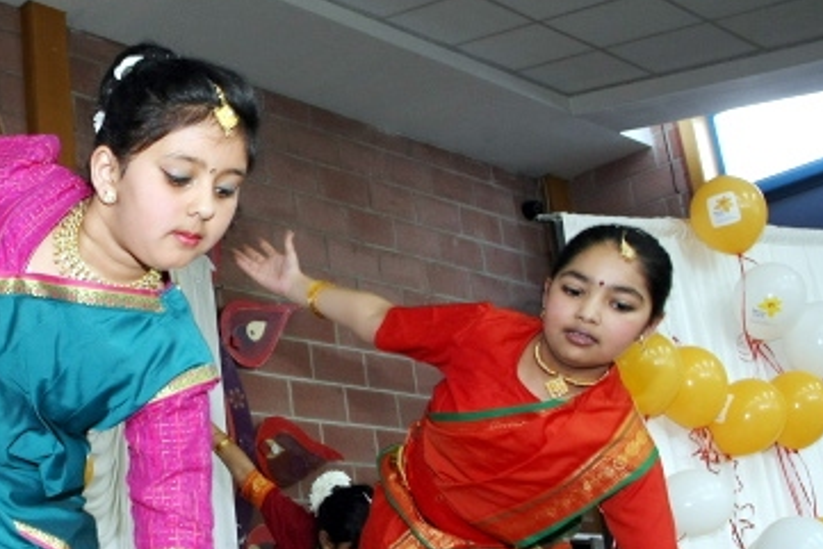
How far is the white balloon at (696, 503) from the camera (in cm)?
405.5
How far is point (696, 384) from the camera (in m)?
4.16
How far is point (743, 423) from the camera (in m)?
4.25
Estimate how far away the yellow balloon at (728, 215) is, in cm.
441.8
